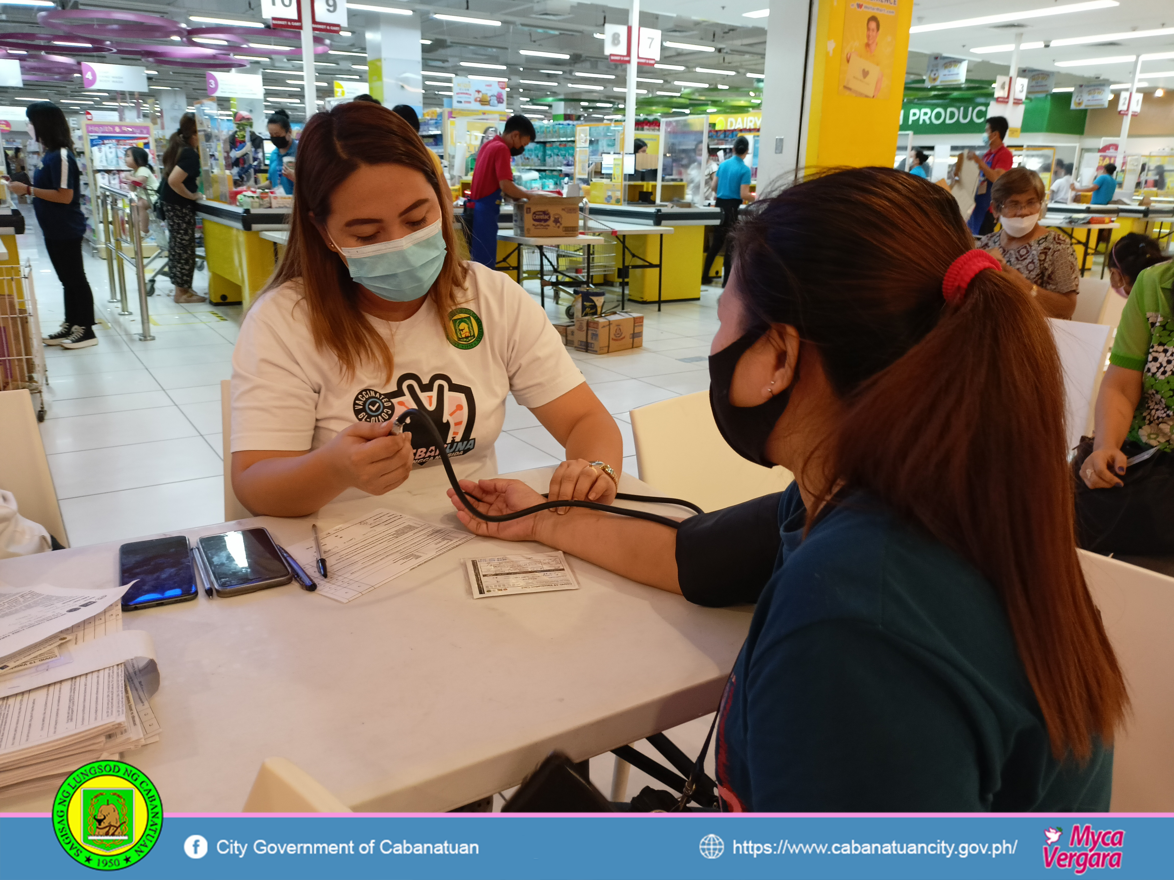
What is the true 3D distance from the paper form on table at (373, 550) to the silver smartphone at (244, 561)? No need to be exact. Straight-line distance, the paper form on table at (373, 550) to the silver smartphone at (244, 561): 135 millimeters.
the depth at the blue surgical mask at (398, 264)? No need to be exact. Looking through the camera, the blue surgical mask at (398, 264) is about 1376 millimeters away.
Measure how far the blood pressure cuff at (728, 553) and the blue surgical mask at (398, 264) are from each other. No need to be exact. The segment joining the blood pressure cuff at (728, 553) and the blue surgical mask at (398, 264) has a length of 578 millimeters.
